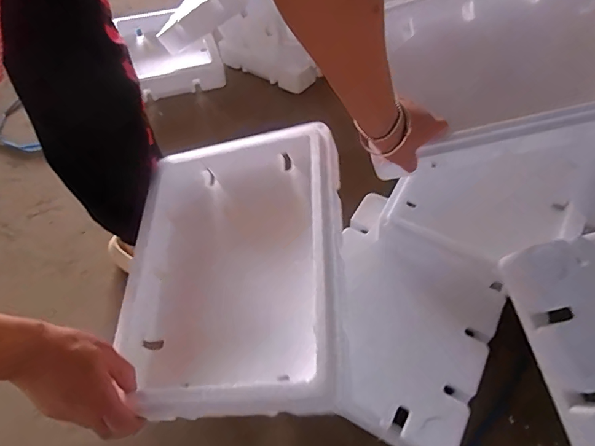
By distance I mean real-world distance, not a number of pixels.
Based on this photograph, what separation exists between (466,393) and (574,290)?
18.3cm

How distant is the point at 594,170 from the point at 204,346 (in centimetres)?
62.4

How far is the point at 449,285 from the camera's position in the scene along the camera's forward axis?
23.24 inches

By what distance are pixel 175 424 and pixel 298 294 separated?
26.7 cm

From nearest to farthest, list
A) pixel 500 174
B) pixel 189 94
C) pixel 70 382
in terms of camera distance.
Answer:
pixel 70 382 < pixel 500 174 < pixel 189 94

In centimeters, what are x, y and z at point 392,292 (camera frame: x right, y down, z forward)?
(13.8, 10.1, 60.5)

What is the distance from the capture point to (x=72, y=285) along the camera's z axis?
0.700 m

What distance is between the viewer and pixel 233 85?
3.402 ft

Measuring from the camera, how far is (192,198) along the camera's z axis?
599 mm

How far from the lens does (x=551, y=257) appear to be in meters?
0.509

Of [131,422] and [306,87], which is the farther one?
[306,87]

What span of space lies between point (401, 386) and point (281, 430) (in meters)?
0.176

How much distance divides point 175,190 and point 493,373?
1.686 ft

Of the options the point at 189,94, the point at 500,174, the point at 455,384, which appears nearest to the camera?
the point at 455,384

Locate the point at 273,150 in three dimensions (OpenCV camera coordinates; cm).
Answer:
(-3.5, -10.4, 59.4)

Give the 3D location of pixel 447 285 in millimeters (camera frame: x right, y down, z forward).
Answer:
(213, 89, 591)

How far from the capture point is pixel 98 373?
15.89 inches

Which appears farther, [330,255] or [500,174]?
[500,174]

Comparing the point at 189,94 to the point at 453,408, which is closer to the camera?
the point at 453,408

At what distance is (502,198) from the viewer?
707 millimetres

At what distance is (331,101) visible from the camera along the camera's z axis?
100.2 centimetres

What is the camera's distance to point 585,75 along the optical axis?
56.1cm

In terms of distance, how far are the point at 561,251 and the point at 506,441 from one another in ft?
0.850
